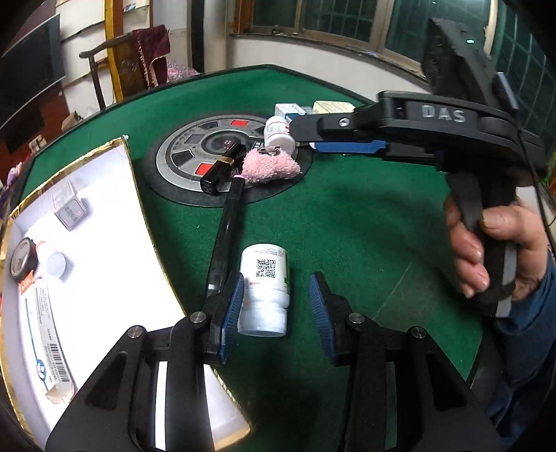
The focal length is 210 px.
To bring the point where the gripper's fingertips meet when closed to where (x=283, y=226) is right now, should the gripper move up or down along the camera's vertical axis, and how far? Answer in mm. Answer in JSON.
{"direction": "up", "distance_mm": 36}

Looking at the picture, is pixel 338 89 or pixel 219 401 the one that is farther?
pixel 338 89

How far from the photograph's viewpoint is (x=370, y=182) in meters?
0.250

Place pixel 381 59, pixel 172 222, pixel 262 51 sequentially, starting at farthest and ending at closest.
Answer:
pixel 262 51
pixel 381 59
pixel 172 222

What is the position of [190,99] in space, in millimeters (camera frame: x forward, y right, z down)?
(386, -189, -286)

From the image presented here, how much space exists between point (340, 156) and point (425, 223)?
14.6 centimetres

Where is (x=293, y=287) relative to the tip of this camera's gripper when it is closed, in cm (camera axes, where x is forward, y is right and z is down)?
(3.3, 1.4, 1.1)

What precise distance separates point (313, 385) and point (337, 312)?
81 mm

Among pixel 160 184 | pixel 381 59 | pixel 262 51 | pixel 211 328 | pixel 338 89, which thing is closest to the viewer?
pixel 211 328

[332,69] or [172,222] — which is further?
[332,69]

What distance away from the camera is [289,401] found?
0.110 meters

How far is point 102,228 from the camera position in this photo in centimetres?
17.2

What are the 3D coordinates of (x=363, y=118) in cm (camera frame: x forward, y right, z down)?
(9.0, 4.4, -5.5)

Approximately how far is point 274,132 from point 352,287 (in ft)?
0.617

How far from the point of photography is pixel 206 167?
238mm

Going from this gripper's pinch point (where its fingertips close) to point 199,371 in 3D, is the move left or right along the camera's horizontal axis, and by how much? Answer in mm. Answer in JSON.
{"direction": "left", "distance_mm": 24}

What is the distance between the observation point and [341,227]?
7.97 inches

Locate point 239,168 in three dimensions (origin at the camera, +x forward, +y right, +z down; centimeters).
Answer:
(23.1, -4.0, -6.7)

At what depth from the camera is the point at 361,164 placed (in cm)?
27.3

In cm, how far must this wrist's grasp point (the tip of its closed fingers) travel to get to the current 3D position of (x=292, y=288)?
3.7

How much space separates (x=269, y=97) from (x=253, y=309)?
0.430 meters

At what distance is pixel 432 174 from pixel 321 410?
0.375 metres

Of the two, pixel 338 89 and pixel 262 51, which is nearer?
pixel 338 89

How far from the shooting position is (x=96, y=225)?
172 millimetres

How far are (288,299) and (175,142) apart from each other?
268 millimetres

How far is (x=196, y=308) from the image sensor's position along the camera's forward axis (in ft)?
0.476

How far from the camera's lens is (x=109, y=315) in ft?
0.409
